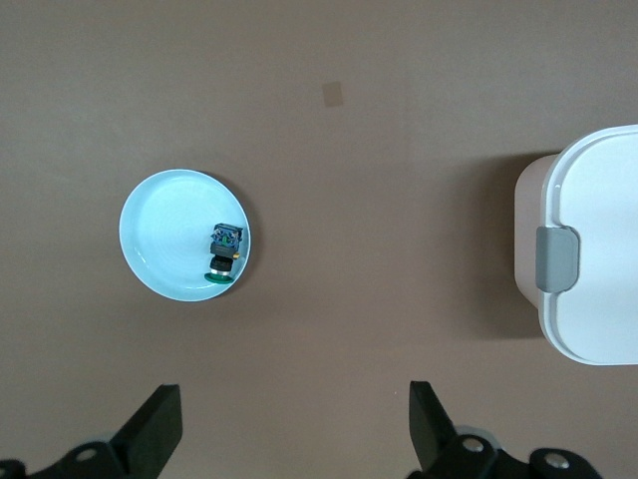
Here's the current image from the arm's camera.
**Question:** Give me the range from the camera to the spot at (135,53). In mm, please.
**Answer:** ~504 millimeters

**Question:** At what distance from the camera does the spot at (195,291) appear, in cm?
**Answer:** ~55.7 centimeters

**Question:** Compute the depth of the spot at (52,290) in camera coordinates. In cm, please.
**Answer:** ~58.0 centimeters

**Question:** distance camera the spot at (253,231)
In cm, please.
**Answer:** ~54.1 centimeters

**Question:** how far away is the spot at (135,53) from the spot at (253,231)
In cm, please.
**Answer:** ~28.0 centimeters

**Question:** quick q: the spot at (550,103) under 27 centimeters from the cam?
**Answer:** no

